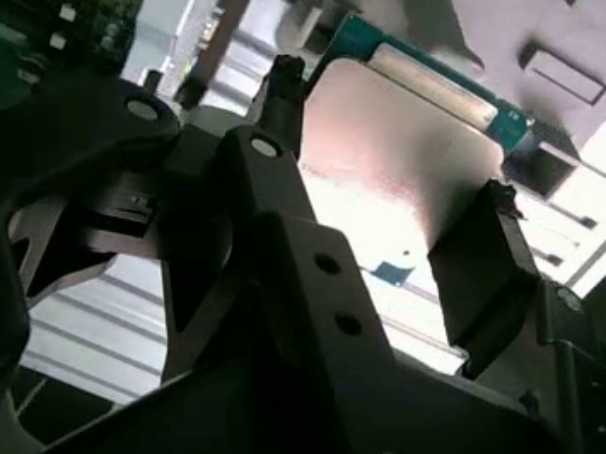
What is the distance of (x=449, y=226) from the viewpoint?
0.150m

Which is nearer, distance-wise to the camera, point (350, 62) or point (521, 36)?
point (350, 62)

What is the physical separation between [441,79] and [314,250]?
67 millimetres

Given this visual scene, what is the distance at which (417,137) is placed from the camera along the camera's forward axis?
13.9cm

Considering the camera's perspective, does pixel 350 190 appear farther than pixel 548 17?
No

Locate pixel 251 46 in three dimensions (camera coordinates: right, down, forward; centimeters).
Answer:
(-3.3, -11.8, 44.3)

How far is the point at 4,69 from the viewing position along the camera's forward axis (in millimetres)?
396

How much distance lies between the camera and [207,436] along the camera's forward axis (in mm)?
68

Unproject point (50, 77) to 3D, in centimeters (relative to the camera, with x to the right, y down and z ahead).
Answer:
(-15.2, -9.0, 41.0)

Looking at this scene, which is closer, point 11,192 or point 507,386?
point 11,192

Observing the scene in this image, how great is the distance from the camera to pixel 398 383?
0.074m

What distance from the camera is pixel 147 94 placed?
11.0 centimetres

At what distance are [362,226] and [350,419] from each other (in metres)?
0.086

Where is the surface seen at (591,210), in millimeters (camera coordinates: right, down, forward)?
(213, -12, 490)

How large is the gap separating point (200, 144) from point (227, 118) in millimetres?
13

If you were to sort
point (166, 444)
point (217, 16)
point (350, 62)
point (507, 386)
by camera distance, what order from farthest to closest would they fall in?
point (217, 16), point (350, 62), point (507, 386), point (166, 444)

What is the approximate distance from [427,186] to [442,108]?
1.8 cm

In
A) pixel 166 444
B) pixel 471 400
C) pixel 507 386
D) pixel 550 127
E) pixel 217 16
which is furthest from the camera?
pixel 550 127

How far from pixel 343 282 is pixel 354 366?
0.045 feet

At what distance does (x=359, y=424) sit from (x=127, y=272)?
1.689ft

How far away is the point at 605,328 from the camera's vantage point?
159.9 cm

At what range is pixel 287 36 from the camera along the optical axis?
43.2cm

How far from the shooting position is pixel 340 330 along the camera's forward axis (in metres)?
0.077
